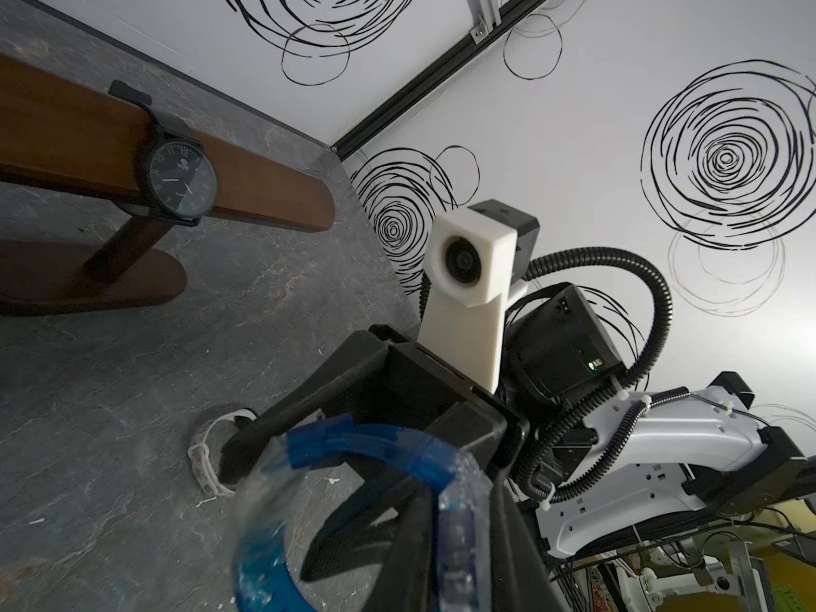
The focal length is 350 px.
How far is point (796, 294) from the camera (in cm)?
64.4
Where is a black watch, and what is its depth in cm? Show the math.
Position in the image: (175, 173)
Endpoints: (136, 158), (196, 138)
Size in the image = √((196 − 136)² + (158 − 138)²) = 63 px
True size ≈ 3.4 cm
Distance from the camera = focal length × true size / size in the image = 350 × 3.4 / 63 = 18.9 cm
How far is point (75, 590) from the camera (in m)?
0.198
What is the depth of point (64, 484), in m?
0.212
